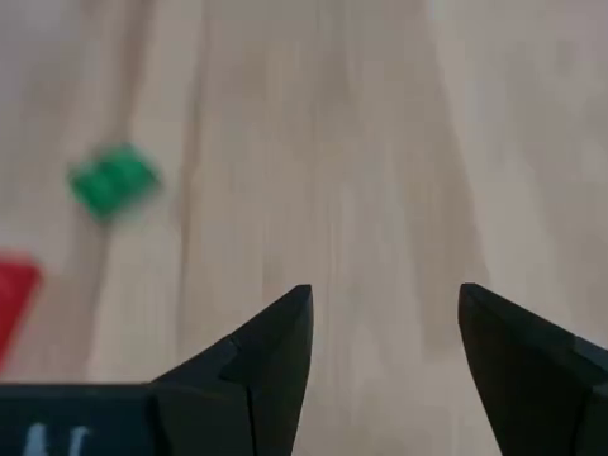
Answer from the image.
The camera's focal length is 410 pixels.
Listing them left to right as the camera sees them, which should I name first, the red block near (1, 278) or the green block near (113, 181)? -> the red block
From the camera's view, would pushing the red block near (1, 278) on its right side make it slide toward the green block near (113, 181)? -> no
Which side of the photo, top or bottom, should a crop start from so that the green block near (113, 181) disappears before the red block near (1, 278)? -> top
